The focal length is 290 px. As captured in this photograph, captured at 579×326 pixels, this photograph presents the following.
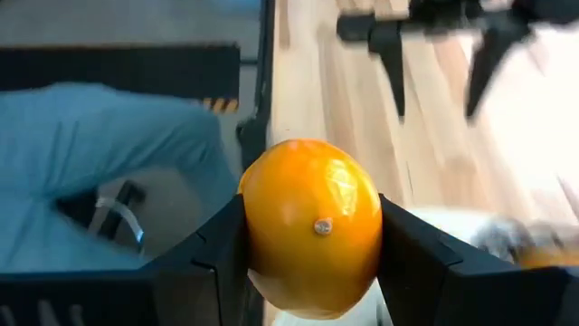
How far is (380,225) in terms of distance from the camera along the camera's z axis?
8.6cm

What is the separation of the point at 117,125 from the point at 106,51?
137.6 cm

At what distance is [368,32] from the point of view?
261 millimetres

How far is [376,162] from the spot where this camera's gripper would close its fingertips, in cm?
23.8

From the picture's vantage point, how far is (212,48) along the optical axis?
1640 mm

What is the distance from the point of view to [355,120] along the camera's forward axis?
1.174ft

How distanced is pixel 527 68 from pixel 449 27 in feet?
0.855

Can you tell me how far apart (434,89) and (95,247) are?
0.597 m

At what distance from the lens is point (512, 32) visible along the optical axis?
8.91 inches

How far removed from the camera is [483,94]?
27.3 centimetres

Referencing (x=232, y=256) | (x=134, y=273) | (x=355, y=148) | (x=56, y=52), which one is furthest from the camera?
(x=56, y=52)

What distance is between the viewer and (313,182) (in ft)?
0.269

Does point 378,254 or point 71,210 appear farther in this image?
point 71,210

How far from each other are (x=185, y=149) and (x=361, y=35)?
48.8 centimetres

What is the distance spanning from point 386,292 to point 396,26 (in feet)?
0.768

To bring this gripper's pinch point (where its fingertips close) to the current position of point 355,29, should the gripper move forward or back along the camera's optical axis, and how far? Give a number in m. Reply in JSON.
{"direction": "forward", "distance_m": 0.158}

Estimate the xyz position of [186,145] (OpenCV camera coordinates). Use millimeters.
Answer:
(-222, -38, 643)

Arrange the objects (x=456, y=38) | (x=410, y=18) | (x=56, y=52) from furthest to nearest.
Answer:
(x=56, y=52) > (x=456, y=38) > (x=410, y=18)

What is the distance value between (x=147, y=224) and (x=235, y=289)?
1.224m

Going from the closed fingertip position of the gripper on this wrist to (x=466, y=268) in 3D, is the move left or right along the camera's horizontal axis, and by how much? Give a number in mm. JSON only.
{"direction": "right", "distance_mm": 25}

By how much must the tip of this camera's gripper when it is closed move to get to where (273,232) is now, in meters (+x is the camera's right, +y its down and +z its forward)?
(-0.015, 0.001, -0.027)

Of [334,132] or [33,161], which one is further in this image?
[33,161]

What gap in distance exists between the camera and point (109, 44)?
168.1 centimetres

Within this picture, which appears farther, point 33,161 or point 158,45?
point 158,45

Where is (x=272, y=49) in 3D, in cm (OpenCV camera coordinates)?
(-2.3, -16.0, 41.7)

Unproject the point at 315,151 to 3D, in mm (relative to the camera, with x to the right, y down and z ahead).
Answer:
(8, -3, 90)

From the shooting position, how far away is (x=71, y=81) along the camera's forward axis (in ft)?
4.959
